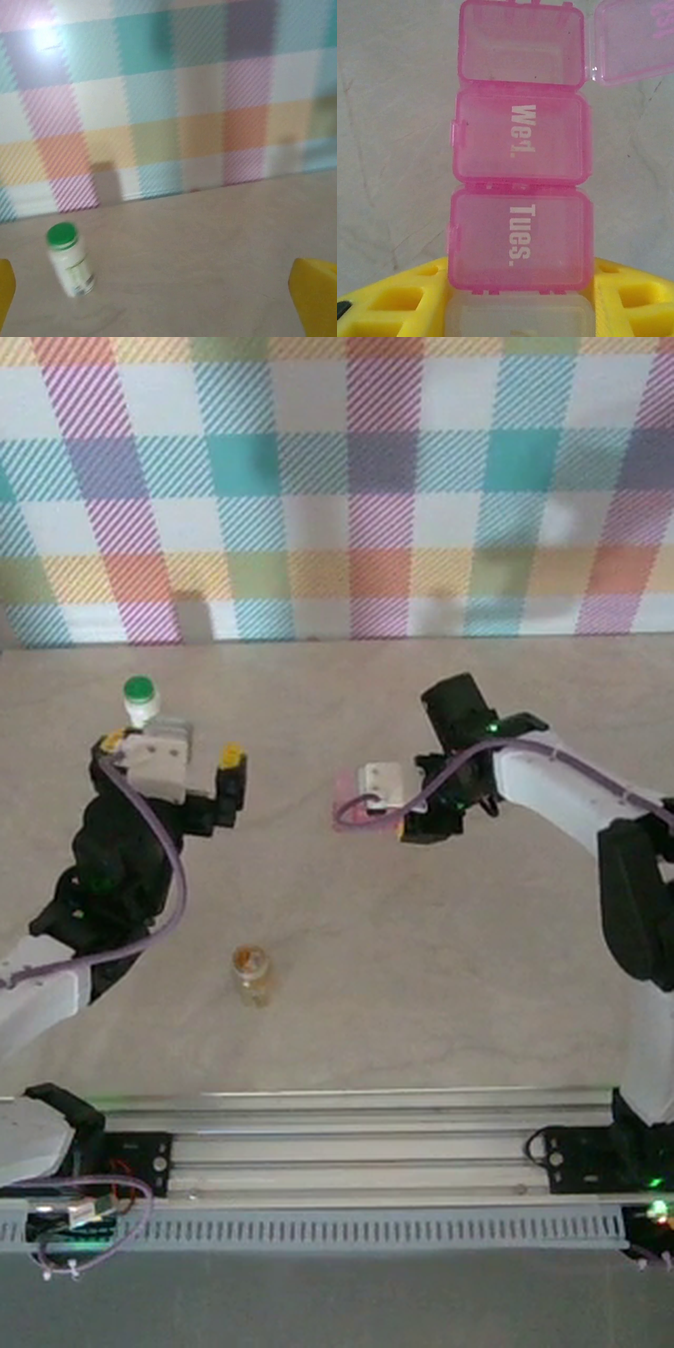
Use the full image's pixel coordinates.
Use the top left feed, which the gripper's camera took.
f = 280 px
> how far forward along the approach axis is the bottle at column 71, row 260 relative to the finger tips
Ignoring sideways offset, the bottle at column 71, row 260 is ahead of the fingertips along the gripper's axis by 20.3 cm.
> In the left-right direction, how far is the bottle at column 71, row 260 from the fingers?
Taken left-right from the claw, the bottle at column 71, row 260 is located 10.2 cm left.
